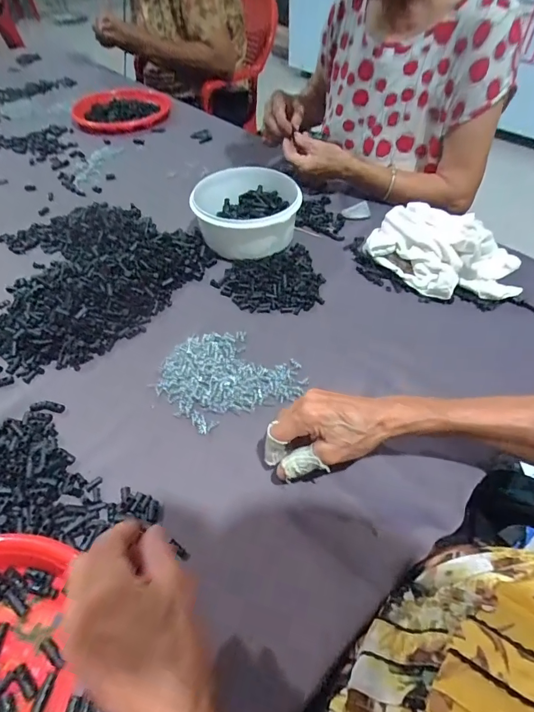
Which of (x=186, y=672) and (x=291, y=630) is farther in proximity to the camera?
(x=291, y=630)

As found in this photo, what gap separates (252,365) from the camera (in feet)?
1.607

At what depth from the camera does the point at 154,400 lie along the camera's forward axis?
1.535ft

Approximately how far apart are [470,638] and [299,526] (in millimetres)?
162

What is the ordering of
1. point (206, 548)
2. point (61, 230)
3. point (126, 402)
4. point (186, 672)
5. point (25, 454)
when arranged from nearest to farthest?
point (186, 672)
point (206, 548)
point (25, 454)
point (126, 402)
point (61, 230)

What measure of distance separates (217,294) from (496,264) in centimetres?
40.1

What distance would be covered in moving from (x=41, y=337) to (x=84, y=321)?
53 mm

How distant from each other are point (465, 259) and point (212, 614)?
0.515m

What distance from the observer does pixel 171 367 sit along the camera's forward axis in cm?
48.7

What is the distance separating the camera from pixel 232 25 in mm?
1180

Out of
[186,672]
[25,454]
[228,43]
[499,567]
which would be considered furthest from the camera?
[228,43]

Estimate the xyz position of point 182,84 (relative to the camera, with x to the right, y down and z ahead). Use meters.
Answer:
(-0.261, -0.836, 1.263)

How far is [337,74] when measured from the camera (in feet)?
2.518

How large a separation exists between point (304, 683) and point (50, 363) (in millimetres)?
419

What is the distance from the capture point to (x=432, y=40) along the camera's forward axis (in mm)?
604

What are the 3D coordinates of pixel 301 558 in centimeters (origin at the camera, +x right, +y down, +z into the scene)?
(3.0, 17.7, 35.7)

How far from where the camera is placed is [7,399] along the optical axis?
472mm

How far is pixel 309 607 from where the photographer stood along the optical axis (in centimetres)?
33.7

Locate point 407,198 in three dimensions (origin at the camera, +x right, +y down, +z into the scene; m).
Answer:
(0.248, -0.278, 0.721)

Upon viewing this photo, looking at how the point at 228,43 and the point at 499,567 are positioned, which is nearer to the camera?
the point at 499,567

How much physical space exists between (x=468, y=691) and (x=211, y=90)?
1.491m

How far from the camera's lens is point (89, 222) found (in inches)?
25.72

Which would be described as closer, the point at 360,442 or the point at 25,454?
the point at 360,442
